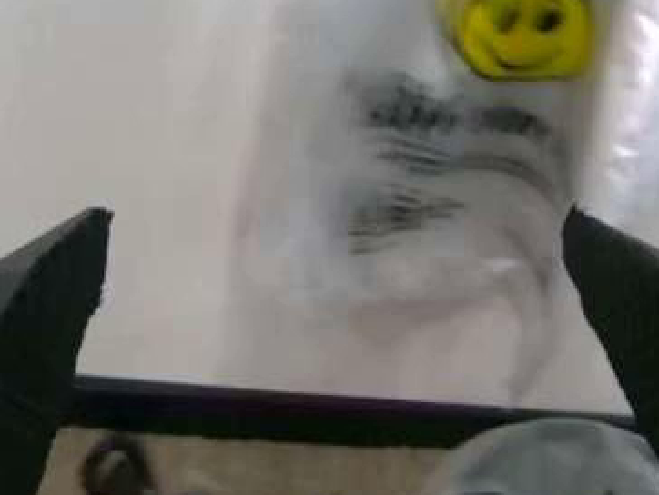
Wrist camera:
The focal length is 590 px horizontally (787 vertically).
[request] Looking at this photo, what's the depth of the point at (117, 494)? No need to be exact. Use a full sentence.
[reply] The point at (117, 494) lies at roughly 0.51 m from the camera.
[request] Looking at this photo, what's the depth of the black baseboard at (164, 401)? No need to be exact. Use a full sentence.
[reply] The black baseboard at (164, 401) lies at roughly 0.55 m from the camera.
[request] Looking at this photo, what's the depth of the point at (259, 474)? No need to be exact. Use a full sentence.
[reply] The point at (259, 474) lies at roughly 0.57 m from the camera.
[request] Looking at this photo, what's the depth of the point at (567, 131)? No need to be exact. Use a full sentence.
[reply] The point at (567, 131) lies at roughly 0.43 m from the camera.
